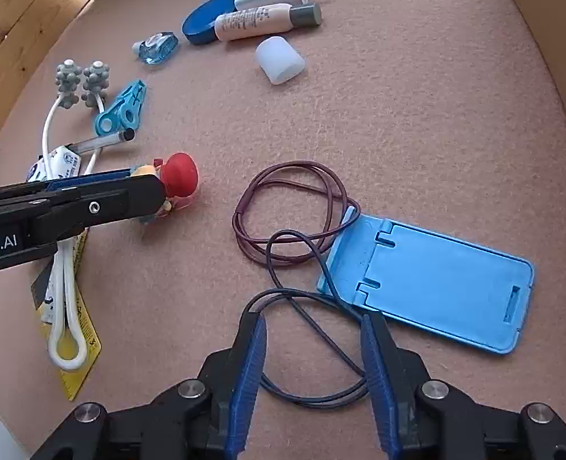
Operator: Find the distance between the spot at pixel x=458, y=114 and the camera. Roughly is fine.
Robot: 14 centimetres
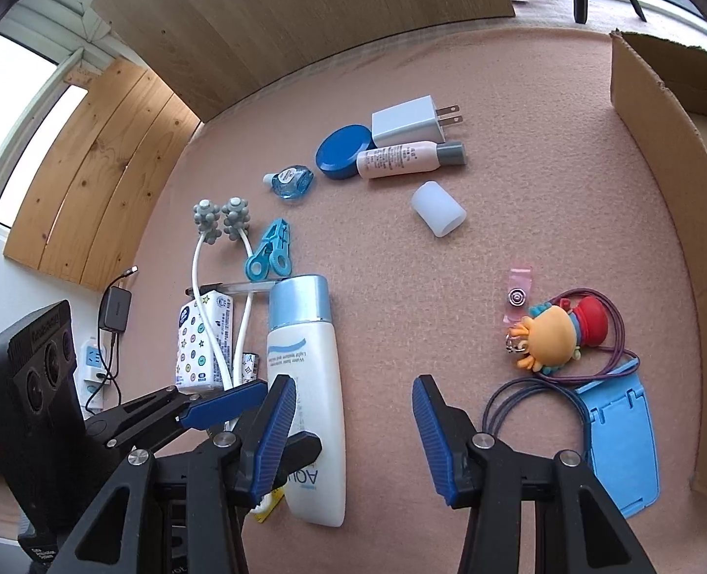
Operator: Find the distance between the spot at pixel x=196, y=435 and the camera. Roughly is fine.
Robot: 21 centimetres
